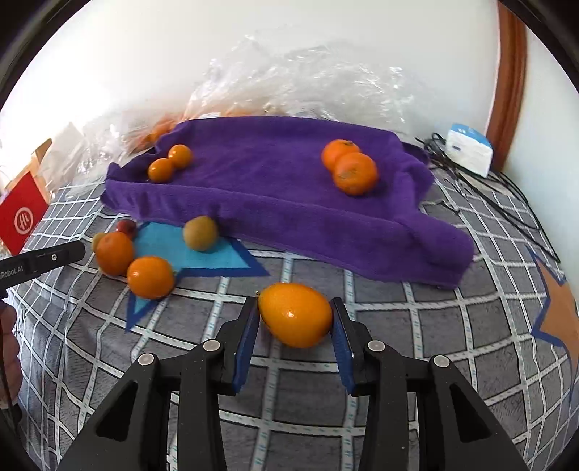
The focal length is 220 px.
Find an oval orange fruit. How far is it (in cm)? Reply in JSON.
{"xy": [294, 311], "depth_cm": 10.0}
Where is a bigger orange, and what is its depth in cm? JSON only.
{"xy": [113, 252], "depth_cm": 13.9}
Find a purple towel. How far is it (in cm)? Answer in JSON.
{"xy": [258, 175], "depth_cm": 23.1}
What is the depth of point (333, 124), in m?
0.273
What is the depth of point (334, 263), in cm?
15.6
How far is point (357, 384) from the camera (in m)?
0.062
